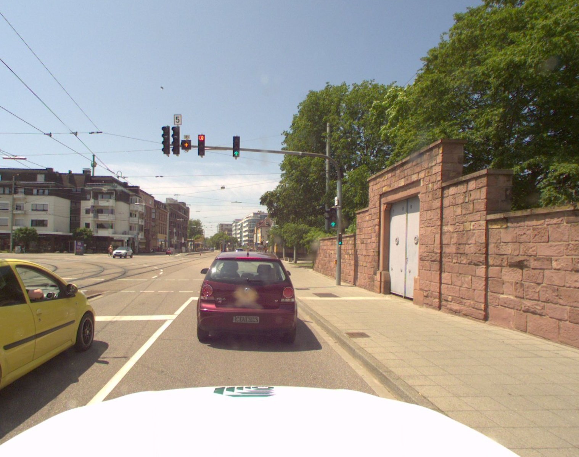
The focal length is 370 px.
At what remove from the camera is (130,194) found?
73.1 metres

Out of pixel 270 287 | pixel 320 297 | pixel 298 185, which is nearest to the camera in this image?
pixel 270 287

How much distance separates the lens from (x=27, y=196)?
59919 mm

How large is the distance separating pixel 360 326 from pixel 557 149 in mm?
11289

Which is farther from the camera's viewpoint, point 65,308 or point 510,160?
point 510,160

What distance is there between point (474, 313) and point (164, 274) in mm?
16617

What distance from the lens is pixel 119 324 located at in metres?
6.73

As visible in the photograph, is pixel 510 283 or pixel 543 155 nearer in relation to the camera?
pixel 510 283

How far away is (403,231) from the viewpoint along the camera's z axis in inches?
455

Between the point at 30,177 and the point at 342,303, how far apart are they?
73317mm

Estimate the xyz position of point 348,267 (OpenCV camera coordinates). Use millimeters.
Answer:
(2414, 1685, 16290)

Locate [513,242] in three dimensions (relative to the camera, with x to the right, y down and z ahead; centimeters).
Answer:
(370, 25, 682)

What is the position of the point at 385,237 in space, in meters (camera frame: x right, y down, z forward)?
(3.01, 0.32, 12.60)

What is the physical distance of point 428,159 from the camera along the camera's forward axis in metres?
9.63

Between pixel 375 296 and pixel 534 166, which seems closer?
pixel 375 296

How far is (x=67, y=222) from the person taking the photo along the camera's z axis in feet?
215

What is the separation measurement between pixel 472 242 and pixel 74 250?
62031mm

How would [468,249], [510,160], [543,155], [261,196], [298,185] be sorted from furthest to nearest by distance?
[261,196], [298,185], [543,155], [510,160], [468,249]

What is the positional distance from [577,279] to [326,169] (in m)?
20.5

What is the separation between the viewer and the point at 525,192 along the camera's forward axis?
50.9ft

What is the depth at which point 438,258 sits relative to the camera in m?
8.98

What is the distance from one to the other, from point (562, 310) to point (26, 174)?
7815 cm

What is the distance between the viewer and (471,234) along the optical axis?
789cm
